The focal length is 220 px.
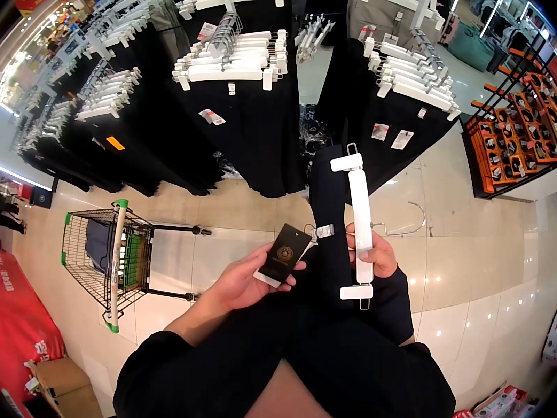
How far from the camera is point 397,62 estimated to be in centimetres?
42.8

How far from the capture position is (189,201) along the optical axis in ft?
5.414

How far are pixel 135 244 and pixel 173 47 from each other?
1.004 m

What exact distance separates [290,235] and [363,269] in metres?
0.145

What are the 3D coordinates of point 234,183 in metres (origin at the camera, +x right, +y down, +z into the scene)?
(-0.338, -0.194, 1.626)

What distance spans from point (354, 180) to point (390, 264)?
164mm

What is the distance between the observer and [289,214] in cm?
164.5

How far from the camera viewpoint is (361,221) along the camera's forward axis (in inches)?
14.02

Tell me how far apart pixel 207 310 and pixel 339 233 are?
0.272 metres

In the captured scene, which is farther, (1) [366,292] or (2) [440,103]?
(2) [440,103]

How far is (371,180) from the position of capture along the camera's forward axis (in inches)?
36.17

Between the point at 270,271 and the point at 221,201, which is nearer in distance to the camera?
the point at 270,271

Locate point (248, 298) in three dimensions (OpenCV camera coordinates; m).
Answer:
(-0.055, 0.163, 0.366)

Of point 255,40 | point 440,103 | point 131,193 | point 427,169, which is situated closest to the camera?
point 440,103

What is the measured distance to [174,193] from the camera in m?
1.668

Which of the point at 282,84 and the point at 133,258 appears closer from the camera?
the point at 282,84

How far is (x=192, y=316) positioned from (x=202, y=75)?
22.58 inches

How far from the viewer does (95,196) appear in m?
1.677

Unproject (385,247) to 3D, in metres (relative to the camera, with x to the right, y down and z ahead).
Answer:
(0.191, 0.069, 0.343)

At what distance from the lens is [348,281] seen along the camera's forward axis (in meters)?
0.357

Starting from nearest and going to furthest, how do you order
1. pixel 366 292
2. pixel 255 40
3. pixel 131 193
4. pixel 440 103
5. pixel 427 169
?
pixel 366 292 → pixel 440 103 → pixel 255 40 → pixel 427 169 → pixel 131 193

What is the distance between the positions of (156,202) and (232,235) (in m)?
0.770

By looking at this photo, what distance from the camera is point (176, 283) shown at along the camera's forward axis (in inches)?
59.58
